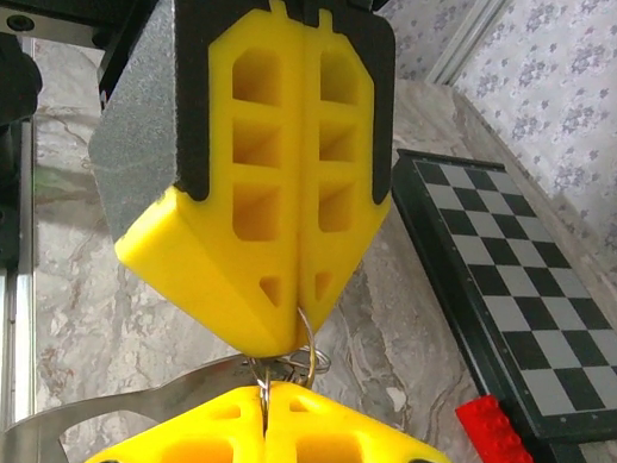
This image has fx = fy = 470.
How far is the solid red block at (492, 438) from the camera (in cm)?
41.3
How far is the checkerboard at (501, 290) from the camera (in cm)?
48.6
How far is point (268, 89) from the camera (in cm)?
8.5
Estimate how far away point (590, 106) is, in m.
0.677
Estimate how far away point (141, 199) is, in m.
0.085
